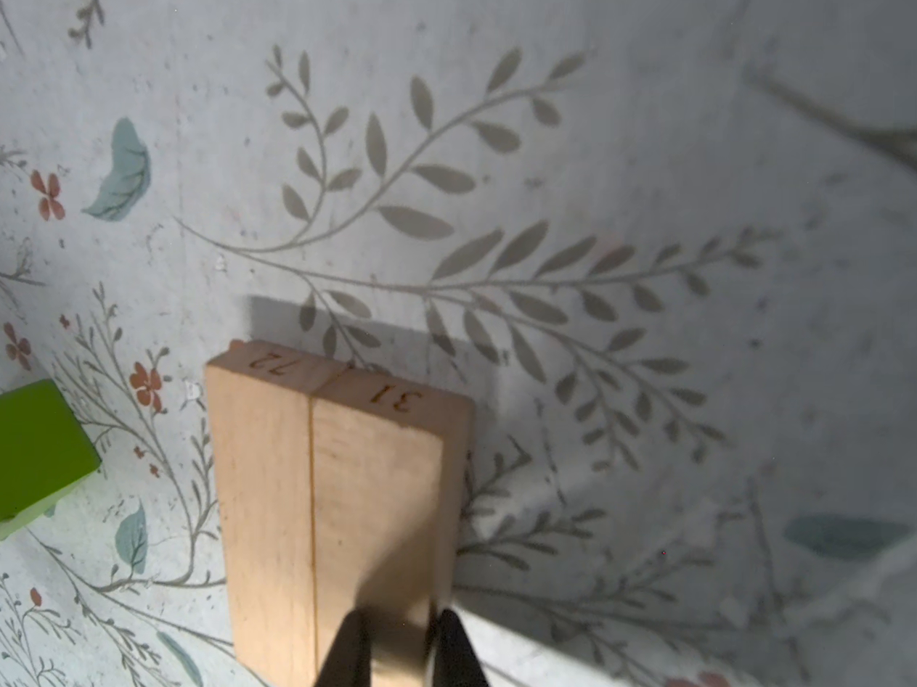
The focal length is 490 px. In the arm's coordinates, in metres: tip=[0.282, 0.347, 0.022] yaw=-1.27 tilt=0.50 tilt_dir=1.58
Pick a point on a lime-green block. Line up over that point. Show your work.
Lime-green block: at (4, 454)
Where the gripper would land: (397, 637)
Gap right in the picture ≈ -0.113 m
Gap up in the picture ≈ 0.013 m
Picture right, in the arm's axes = (cos(yaw), sin(yaw)) = (cos(-1.27), sin(-1.27)) = (0.296, -0.955)
Picture up, in the arm's axes = (-sin(yaw), cos(yaw)) = (0.955, 0.296)
Move = gap right × picture right + gap up × picture up = -0.113 × (0.296, -0.955) + 0.013 × (0.955, 0.296) = (-0.021, 0.112) m
New position = tip + move = (0.282, 0.347) + (-0.021, 0.112) = (0.261, 0.459) m
Length of the move = √((-0.021)² + 0.112²) = 0.114 m
Lined up already (within 0.02 m)? 0.114 ≥ 0.02, so no
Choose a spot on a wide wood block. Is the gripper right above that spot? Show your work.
Wide wood block: at (261, 379)
Where the gripper would land: (397, 637)
Gap right in the picture ≈ -0.025 m
Gap up in the picture ≈ 0.047 m
Picture right, in the arm's axes = (cos(yaw), sin(yaw)) = (cos(-1.27), sin(-1.27)) = (0.296, -0.955)
Picture up, in the arm's axes = (-sin(yaw), cos(yaw)) = (0.955, 0.296)
Move = gap right × picture right + gap up × picture up = -0.025 × (0.296, -0.955) + 0.047 × (0.955, 0.296) = (0.037, 0.038) m
New position = tip + move = (0.282, 0.347) + (0.037, 0.038) = (0.319, 0.385) m
Length of the move = √(0.037² + 0.038²) = 0.053 m
Lined up (within 0.02 m)? 0.053 ≥ 0.02, so no
